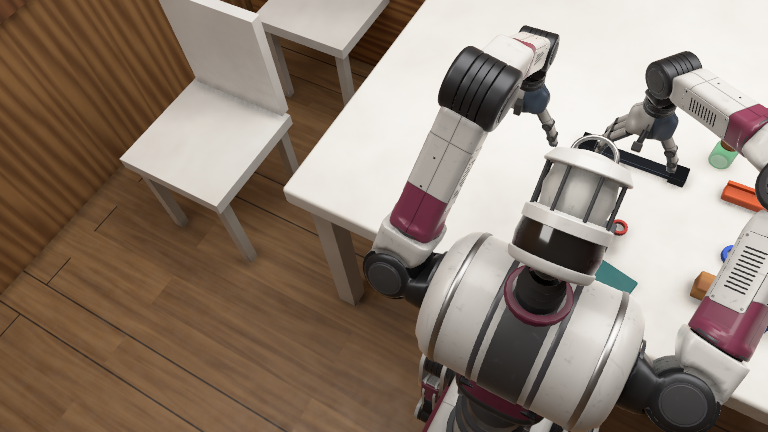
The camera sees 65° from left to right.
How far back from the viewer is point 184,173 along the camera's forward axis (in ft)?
6.791

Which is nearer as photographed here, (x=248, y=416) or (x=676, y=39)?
(x=676, y=39)

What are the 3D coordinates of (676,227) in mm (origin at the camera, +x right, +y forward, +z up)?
(725, 1488, -28)

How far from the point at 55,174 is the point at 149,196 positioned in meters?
0.369

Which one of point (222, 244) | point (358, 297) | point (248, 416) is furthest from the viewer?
point (222, 244)

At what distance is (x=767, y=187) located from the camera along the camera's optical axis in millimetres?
861

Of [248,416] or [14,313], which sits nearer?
[248,416]

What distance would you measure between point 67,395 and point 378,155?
1485mm

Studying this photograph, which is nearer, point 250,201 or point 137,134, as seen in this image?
point 250,201

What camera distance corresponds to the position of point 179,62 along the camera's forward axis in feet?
9.125

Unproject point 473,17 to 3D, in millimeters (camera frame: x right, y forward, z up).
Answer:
(288, 1932, 639)

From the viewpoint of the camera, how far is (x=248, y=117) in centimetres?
218.1

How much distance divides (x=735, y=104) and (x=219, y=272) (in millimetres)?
1925

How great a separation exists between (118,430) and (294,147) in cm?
132.2

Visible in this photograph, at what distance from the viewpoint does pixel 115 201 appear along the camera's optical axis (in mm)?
2613

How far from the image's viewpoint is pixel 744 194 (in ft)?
4.897

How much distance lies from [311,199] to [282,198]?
3.189ft

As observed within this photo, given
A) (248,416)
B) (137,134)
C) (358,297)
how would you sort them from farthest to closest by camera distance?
(137,134), (358,297), (248,416)

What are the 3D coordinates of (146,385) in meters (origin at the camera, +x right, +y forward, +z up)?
(-0.860, 2.174, -0.614)

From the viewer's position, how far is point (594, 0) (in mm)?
1931

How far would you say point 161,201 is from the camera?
2.363m

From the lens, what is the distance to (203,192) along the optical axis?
6.634ft

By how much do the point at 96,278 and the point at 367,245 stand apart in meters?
1.101
